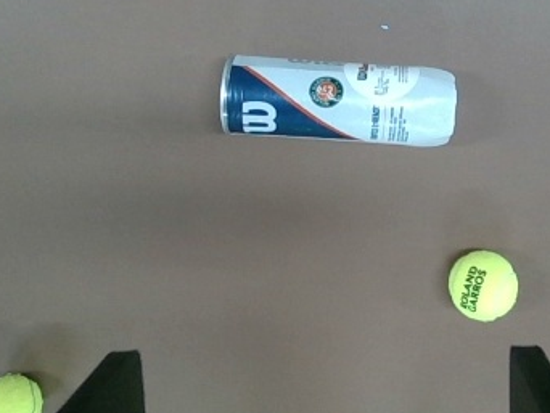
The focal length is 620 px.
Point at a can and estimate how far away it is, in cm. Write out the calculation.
Position in the image: (270, 97)
Opposite edges: (220, 93), (456, 109)
Apparent size = sqrt((456 - 220)**2 + (109 - 93)**2) = 237 px
Actual size ~ 21.1 cm
Depth = focal length * actual size / apparent size = 620 * 21.1 / 237 = 55.2 cm
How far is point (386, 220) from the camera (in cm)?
64.8
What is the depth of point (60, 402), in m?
0.69
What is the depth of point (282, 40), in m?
0.62
